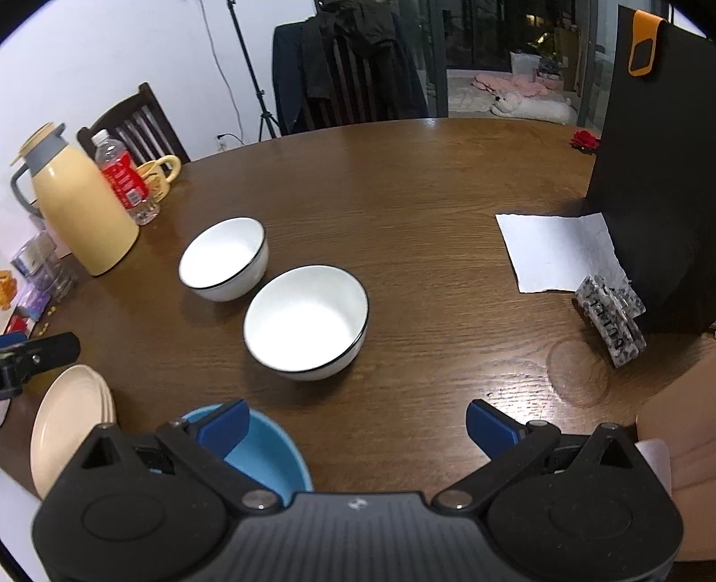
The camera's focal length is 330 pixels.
is the camera less than 60 cm away from the surface at (599,190) yes
Any idea how far the surface at (419,148) is from the surface at (130,369) in centimetres? Use a full sentence. In the real scene, the surface at (419,148) and the surface at (130,369) are separated by 59.2 cm, point to point.
Depth of the surface at (472,154) from the viewer in centimetres? Use a full sentence. From where the picture was taken, the surface at (472,154) is about 51.0 cm away.
So which is further, the surface at (557,387) or the surface at (130,369)? Use a full sentence. Between the surface at (557,387) and the surface at (130,369), the one lying at greater depth is the surface at (130,369).
